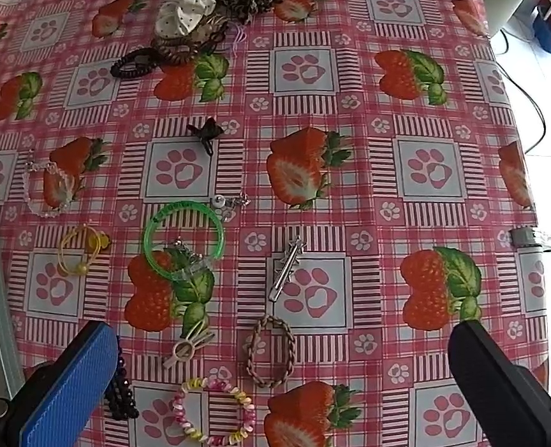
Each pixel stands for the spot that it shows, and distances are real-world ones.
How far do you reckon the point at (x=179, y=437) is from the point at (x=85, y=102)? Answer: 38.5 cm
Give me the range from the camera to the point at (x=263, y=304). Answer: 34.6 cm
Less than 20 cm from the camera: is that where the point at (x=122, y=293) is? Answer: no
